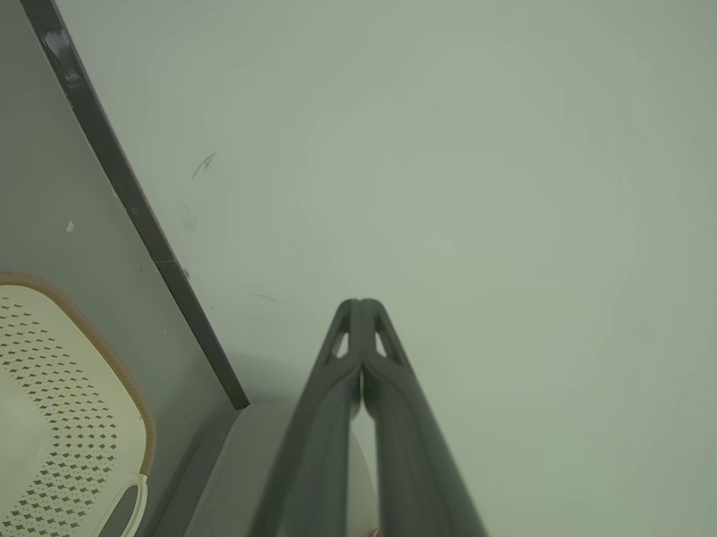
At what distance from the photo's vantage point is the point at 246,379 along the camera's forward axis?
91.4 centimetres

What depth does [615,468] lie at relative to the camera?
0.85 m

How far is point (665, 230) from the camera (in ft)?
1.72

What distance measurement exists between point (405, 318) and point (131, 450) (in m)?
0.48

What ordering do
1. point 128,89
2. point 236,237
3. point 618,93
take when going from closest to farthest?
1. point 618,93
2. point 128,89
3. point 236,237

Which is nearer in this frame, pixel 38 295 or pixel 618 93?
pixel 38 295

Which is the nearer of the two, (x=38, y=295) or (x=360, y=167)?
(x=38, y=295)

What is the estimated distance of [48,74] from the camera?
0.55 meters

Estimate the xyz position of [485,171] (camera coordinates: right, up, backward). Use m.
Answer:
(0.188, 0.143, -0.535)

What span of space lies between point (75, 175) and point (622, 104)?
80.6 centimetres

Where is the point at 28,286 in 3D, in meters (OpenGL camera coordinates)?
(-0.318, -0.017, -0.343)

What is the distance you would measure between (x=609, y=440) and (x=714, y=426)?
0.700 feet

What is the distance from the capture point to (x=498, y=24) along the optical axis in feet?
1.44

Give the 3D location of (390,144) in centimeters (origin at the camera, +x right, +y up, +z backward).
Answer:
(4.8, 18.2, -54.0)

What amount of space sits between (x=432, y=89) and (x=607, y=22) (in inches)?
8.43

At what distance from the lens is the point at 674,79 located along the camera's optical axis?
0.43 metres

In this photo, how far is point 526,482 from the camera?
95.4 cm

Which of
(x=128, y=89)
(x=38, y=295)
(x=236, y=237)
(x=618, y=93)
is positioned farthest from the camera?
(x=236, y=237)

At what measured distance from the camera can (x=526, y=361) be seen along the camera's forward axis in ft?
2.33

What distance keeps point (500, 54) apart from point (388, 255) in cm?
33.4

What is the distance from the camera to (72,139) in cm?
58.3

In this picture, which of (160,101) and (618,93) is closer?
(618,93)

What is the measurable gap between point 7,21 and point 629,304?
104.3 cm
